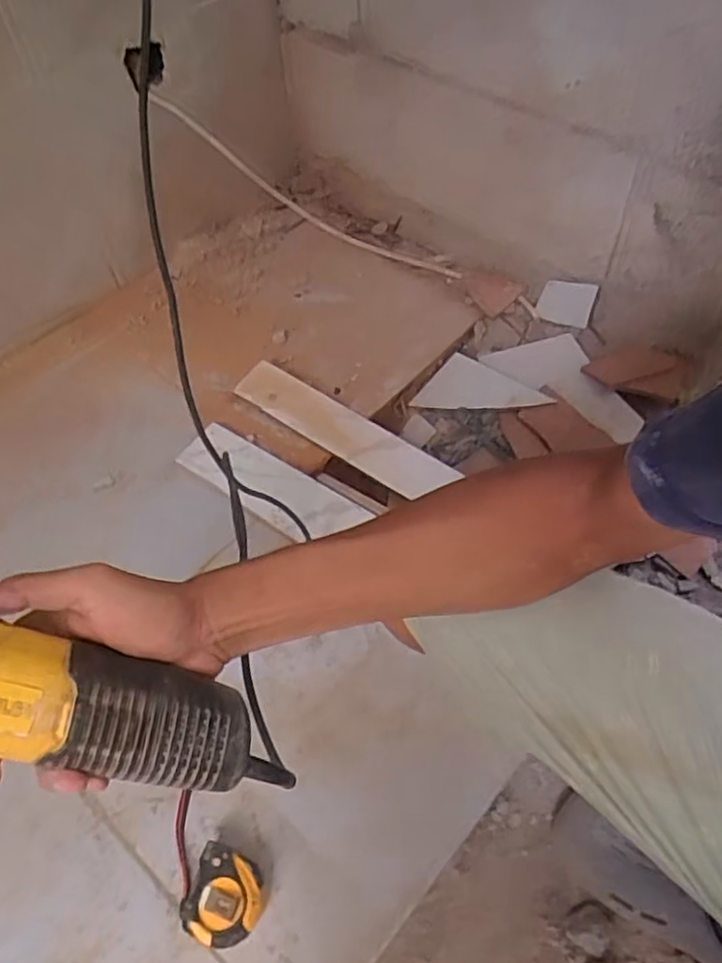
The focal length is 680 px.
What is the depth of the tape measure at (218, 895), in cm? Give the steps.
Edges: (243, 854), (204, 946)
True size ~ 8.7 cm
Size in the image = sqrt((243 - 204)**2 + (946 - 854)**2) = 100 px
Distance = focal length * true size / size in the image = 680 * 8.7 / 100 = 59.2 cm
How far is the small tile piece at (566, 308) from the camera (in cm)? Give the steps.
Edges: (539, 295), (593, 309)
True size ~ 7.9 cm
Size in the image = sqrt((593 - 539)**2 + (309 - 295)**2) = 56 px
Distance = focal length * true size / size in the image = 680 * 7.9 / 56 = 95.9 cm
